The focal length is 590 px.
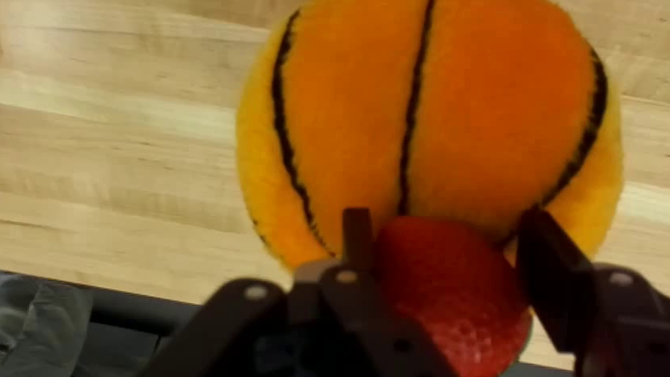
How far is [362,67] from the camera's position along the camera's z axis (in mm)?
172

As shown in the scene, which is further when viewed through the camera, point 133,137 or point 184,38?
point 133,137

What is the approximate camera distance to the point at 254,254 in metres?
0.411

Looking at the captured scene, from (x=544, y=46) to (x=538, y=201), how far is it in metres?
0.045

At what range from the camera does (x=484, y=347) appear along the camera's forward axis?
0.139m

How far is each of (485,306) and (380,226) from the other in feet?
0.122

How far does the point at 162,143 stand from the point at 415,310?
9.77 inches

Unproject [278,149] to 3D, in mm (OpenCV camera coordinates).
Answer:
(-17, -12, 174)

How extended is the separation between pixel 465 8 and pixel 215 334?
4.72 inches

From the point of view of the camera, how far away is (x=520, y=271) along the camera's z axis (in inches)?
6.52

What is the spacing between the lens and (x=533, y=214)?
159mm

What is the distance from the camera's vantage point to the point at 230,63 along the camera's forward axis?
0.987 ft

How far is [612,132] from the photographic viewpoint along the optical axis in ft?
0.553

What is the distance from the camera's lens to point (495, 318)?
14.1cm

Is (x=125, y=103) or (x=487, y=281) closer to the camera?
(x=487, y=281)

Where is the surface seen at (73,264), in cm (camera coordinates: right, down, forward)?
(-19.9, 5.8, 45.0)

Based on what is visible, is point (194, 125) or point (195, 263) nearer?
point (194, 125)
